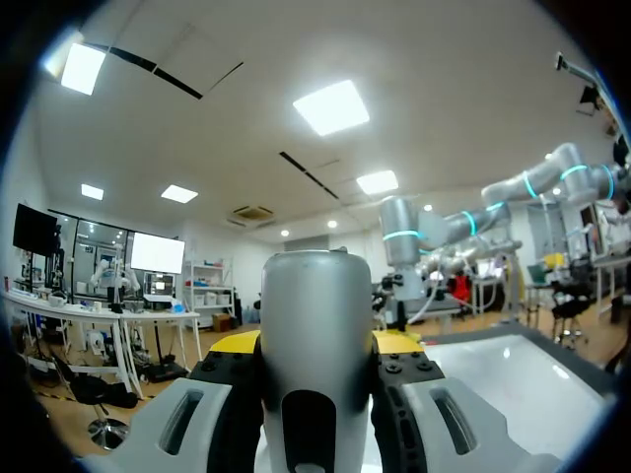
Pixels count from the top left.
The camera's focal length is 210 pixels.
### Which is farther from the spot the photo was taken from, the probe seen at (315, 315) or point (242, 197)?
Point (242, 197)

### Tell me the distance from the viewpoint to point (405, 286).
~0.49 meters

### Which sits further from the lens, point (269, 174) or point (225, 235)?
Point (225, 235)

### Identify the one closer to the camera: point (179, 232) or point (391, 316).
Point (391, 316)

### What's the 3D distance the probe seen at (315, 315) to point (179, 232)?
~5.34 meters

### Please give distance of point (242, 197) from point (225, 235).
~1.81 meters

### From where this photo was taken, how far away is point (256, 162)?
~2.61 meters

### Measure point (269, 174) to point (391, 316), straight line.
~2.91 meters

